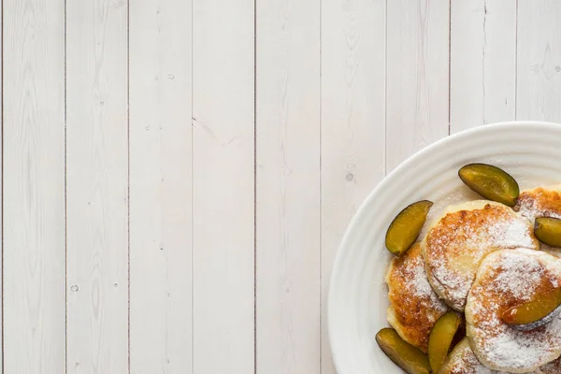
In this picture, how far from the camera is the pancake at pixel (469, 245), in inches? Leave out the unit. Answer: 26.8
